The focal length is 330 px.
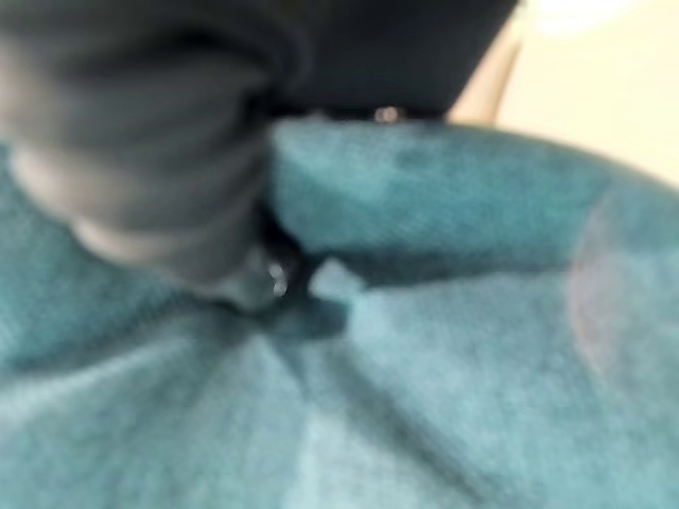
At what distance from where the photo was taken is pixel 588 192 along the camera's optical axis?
0.088m

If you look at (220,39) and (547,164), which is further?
(547,164)

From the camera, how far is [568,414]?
84 mm

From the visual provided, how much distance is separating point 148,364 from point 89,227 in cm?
4.1

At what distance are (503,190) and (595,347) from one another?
0.162ft

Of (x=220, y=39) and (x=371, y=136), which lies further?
(x=371, y=136)

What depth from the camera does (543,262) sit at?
0.097 meters

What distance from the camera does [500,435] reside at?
8.4 cm

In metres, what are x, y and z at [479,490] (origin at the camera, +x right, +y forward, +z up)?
(0.040, 0.086, -0.056)

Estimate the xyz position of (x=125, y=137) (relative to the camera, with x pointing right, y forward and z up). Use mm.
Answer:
(-39, 66, 26)

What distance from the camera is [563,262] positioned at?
9.8 centimetres

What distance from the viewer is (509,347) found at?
0.294 ft

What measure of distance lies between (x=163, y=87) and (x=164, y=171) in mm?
18

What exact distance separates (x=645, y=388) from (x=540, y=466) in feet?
0.115

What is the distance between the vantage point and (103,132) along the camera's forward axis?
0.211 ft

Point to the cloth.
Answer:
(456, 371)

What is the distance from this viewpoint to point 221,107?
6.9cm

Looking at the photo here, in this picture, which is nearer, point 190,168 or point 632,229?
point 190,168
